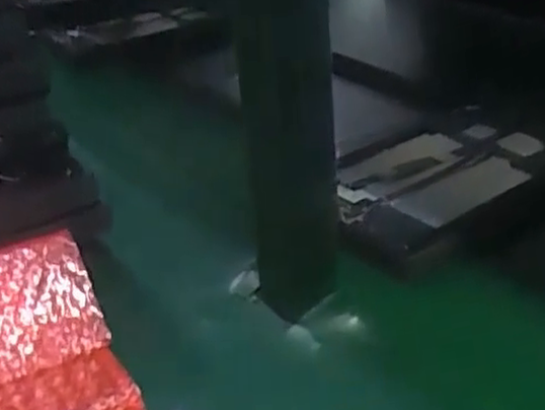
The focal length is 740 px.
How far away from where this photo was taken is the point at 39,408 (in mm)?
417

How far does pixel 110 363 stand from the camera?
452 millimetres

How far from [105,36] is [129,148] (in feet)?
1.108

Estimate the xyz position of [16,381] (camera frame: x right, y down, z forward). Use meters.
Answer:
(-0.149, 0.103, 0.439)

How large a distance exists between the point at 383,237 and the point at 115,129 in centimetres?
46.2

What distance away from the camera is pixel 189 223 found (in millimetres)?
667

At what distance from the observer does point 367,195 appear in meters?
0.610

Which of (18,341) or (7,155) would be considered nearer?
(18,341)

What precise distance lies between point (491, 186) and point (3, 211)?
1.233 feet

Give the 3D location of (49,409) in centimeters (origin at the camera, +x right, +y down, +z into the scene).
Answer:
(-12.4, 11.4, 41.8)

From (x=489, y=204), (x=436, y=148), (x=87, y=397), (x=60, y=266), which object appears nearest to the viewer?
(x=87, y=397)

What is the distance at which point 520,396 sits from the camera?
45.2cm

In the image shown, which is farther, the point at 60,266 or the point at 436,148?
the point at 436,148

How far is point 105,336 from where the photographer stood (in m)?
0.467

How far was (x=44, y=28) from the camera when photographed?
1138 millimetres

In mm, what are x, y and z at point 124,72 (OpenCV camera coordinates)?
(-214, -191, 1080)

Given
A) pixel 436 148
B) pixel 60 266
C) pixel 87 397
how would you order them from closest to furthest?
1. pixel 87 397
2. pixel 60 266
3. pixel 436 148

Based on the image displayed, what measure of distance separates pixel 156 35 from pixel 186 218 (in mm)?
606

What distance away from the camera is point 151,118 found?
1.060 meters

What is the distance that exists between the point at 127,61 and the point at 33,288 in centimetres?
67.6

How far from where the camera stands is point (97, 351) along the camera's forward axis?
0.458 metres

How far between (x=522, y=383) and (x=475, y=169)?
221 millimetres
